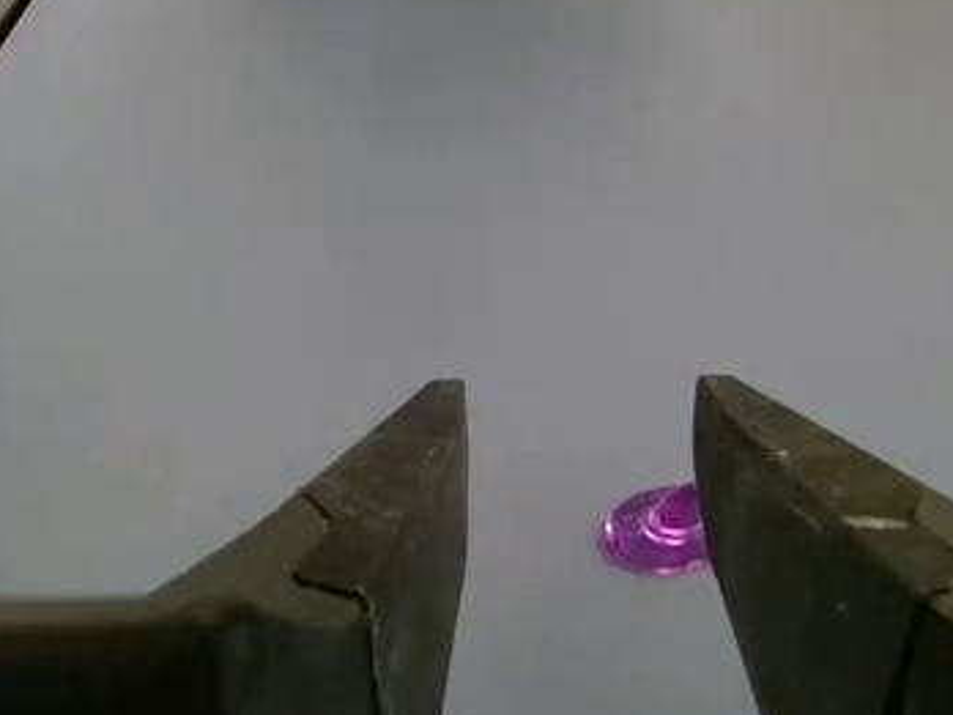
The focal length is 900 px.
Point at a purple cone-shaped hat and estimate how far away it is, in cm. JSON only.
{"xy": [658, 530], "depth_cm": 14.8}
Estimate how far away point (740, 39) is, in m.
0.22
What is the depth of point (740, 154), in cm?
20.2
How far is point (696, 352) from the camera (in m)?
0.17
